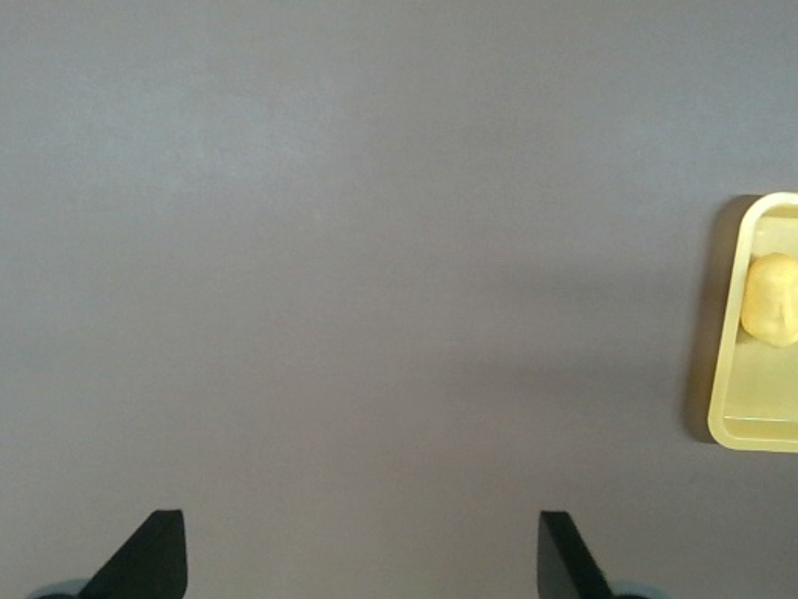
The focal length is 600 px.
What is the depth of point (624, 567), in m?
0.670
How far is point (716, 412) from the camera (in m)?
0.615
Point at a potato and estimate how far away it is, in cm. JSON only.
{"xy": [775, 310], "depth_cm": 58.5}
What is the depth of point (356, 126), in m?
0.587
